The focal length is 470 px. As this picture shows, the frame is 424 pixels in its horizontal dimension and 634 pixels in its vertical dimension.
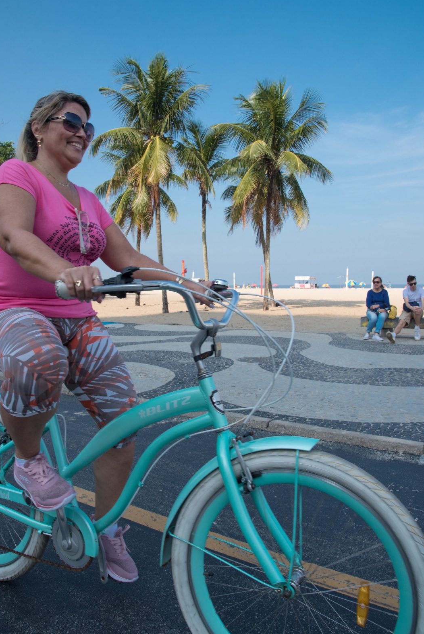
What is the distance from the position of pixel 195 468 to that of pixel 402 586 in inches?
92.0

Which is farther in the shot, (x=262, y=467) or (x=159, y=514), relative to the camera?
(x=159, y=514)

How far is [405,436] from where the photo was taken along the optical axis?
419 cm

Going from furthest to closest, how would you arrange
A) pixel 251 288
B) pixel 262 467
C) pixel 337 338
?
pixel 251 288
pixel 337 338
pixel 262 467

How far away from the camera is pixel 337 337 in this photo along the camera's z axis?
12.2m

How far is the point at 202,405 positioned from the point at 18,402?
0.64 metres

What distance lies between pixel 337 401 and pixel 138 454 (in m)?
2.52

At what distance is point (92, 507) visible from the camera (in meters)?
2.87

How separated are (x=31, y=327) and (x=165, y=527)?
0.82m

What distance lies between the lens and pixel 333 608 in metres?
1.77

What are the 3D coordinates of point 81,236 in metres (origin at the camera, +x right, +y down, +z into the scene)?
(-0.52, -0.32, 1.84)

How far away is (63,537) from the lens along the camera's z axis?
1866mm

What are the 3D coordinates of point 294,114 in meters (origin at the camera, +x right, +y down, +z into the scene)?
(3.99, -9.77, 22.50)

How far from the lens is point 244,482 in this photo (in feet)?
4.90

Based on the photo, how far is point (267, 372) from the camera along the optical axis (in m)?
7.06

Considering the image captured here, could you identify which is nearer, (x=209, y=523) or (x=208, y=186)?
(x=209, y=523)

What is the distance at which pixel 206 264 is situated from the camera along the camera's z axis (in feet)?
89.3

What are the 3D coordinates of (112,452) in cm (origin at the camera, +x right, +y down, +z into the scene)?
(-41, 55, 191)

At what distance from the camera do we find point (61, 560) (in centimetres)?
209

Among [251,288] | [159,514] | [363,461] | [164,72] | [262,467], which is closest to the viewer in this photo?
[262,467]

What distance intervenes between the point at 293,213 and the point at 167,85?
9405mm

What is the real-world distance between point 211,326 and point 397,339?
1135cm
